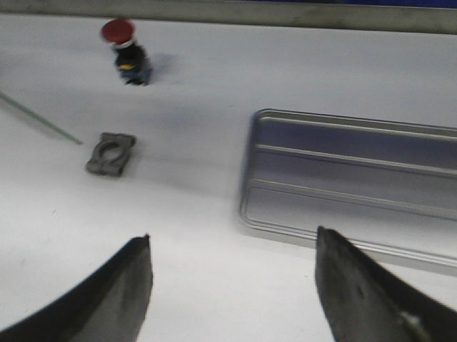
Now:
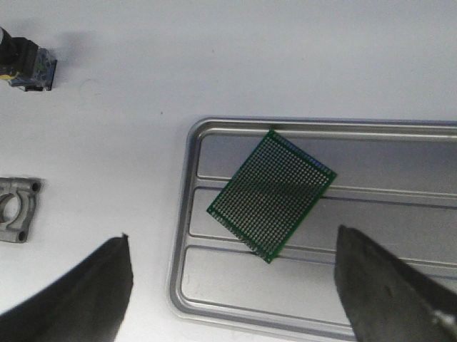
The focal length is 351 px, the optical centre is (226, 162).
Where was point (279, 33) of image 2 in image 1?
[314, 69]
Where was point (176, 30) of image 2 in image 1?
[243, 60]
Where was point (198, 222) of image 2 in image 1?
[258, 172]
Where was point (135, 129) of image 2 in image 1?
[211, 114]
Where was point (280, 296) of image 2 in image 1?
[319, 220]
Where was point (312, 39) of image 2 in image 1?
[336, 75]
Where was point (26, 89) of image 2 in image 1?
[129, 81]
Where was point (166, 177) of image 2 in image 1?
[234, 144]
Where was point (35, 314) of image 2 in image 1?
on the gripper
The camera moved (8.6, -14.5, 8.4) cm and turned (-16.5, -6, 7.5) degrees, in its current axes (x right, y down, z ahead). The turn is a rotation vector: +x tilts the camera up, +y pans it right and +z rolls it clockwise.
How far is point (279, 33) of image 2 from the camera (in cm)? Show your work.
In image 1: (314, 69)
Lens distortion: small
Without the rotation = (314, 69) rotated by (16.5, 6, -7.5) degrees = (347, -73)
Parallax in y = -73 - 33 = -106 px
Pixels from centre = -73 - 162 = -235 px
Depth = (focal length * move down - pixels from centre * move ahead) / parallax = (351 * (-14.5) - (-235) * 8.4) / (-106) = (-5089.5 - (-1974)) / (-106) = -3115.5 / (-106) = 29.4 cm
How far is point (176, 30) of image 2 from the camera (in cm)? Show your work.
In image 1: (243, 60)
Lens distortion: small
Without the rotation = (243, 60) rotated by (16.5, 6, -7.5) degrees = (262, -69)
Parallax in y = -69 - 30 = -99 px
Pixels from centre = -69 - 162 = -231 px
Depth = (focal length * move down - pixels from centre * move ahead) / parallax = (351 * (-14.5) - (-231) * 8.4) / (-99) = (-5089.5 - (-1940.4)) / (-99) = -3149.1 / (-99) = 31.8 cm
